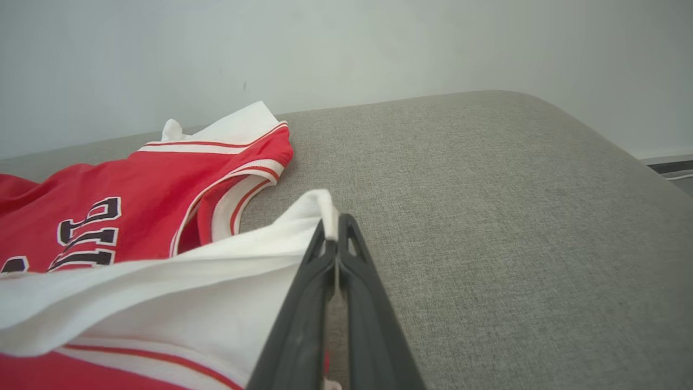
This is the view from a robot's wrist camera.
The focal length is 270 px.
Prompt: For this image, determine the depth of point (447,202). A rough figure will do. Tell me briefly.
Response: Around 193 millimetres.

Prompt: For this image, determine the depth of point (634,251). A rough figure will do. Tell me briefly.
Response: Around 157 millimetres.

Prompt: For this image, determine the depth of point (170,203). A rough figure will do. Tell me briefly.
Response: Around 192 millimetres.

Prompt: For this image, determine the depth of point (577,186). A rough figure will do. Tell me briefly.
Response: Around 205 millimetres.

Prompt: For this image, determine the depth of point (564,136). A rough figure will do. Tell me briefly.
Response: Around 266 millimetres.

